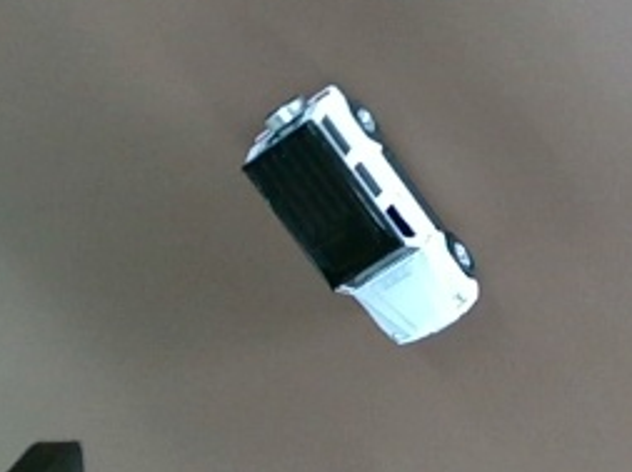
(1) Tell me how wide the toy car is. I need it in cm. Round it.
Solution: Just about 6 centimetres.
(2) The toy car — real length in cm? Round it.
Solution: Approximately 13 centimetres.
